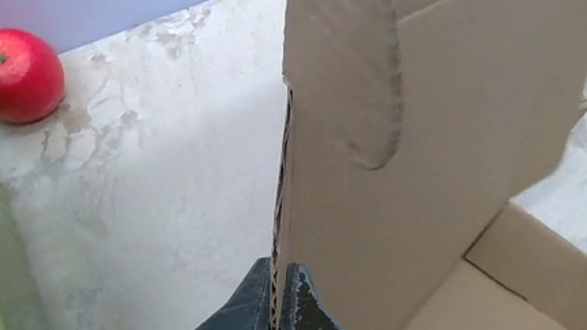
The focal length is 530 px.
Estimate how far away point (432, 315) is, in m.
0.394
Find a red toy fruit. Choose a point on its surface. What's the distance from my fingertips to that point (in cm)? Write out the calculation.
Where the fingertips would meet: pixel (283, 273), depth ≈ 14.8 cm
Red toy fruit: pixel (14, 75), depth ≈ 42.3 cm
Forward = object depth - fingertip depth = 42.3 - 14.8 = 27.5 cm
Right of the fingertips ≈ -23.1 cm
Down from the fingertips ≈ -11.3 cm
Distance = √(forward² + right² + down²) = √(27.5² + (-23.1)² + (-11.3)²) = 37.7 cm
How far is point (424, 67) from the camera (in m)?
0.217
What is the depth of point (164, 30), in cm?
53.6
